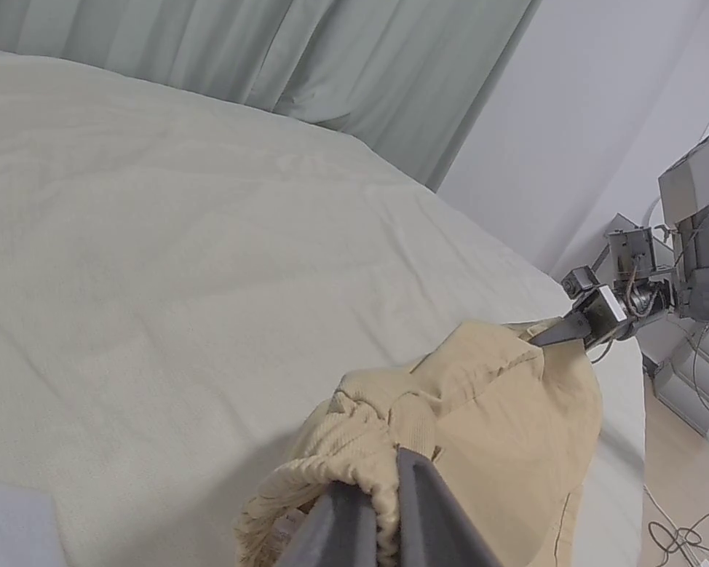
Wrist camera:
Question: How far away from the viewer does pixel 186,271 sit? Tell me briefly.
Answer: That's 36.7 cm.

Question: distance from pixel 163,49 to pixel 519,132? Tell me briefly.
Answer: Somewhere around 186.7 cm.

Question: depth of pixel 519,132
Tell me briefly.
Answer: It's about 197.8 cm away.

Question: How far away does pixel 485,493 sit from the point where this was shot? Tell me briefly.
Answer: Roughly 20.7 cm from the viewpoint.

